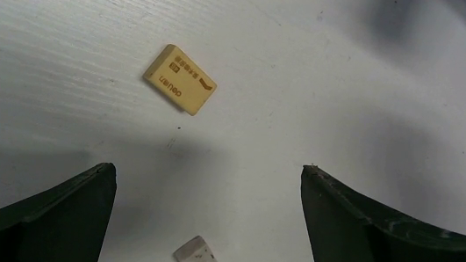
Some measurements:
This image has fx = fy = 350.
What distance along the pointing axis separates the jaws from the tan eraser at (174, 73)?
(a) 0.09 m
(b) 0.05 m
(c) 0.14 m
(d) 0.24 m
(b)
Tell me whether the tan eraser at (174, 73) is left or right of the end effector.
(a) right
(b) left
(b)
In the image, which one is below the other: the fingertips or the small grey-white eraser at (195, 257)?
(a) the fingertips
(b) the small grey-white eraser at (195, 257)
(b)
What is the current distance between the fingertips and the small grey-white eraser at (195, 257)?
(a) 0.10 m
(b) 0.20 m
(a)
